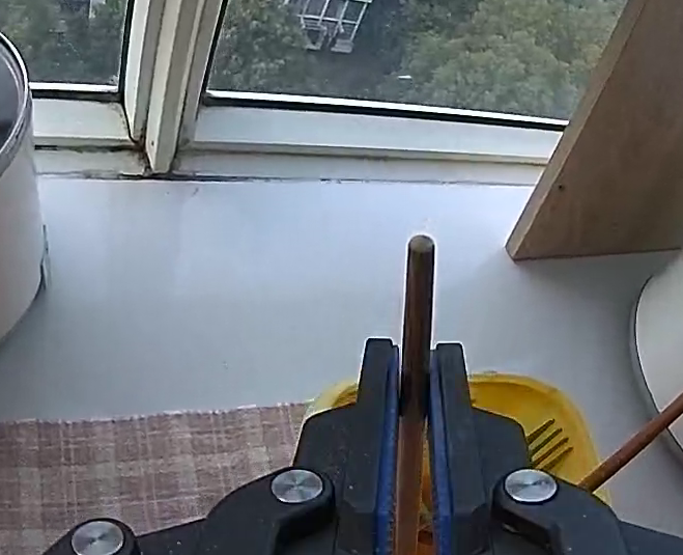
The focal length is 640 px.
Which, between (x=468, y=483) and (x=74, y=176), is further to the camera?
(x=74, y=176)

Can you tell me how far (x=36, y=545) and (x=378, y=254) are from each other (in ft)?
1.12

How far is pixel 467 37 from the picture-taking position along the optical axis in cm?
53.8

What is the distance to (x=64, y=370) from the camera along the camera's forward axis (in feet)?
1.25

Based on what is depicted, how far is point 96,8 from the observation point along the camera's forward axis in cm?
42.9

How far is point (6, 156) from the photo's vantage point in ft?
0.92

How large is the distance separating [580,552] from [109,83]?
0.51m

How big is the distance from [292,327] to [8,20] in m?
0.32

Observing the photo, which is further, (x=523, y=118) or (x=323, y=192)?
(x=523, y=118)

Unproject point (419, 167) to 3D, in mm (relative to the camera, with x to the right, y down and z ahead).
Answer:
(73, -104, 595)

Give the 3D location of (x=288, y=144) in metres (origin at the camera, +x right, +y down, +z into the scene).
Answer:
(-0.046, -0.112, 0.537)

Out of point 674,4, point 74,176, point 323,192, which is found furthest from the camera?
point 323,192

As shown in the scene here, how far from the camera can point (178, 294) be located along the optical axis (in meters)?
0.44

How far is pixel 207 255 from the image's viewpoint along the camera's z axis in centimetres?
47.1

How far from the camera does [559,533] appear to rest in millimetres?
72

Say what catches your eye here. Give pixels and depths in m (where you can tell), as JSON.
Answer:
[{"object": "white windowsill counter", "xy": [240, 260], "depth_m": 0.477}, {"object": "fork", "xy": [546, 437], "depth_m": 0.316}, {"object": "single brown chopstick", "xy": [419, 302]}]

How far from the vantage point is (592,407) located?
0.49 meters

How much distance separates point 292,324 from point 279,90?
212mm
